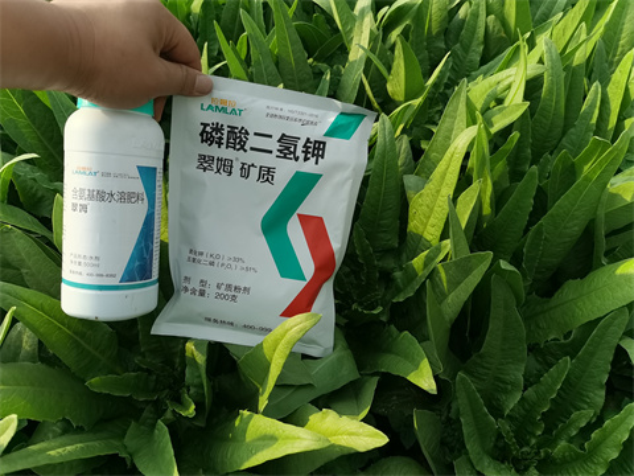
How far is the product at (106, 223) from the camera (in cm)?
38.0
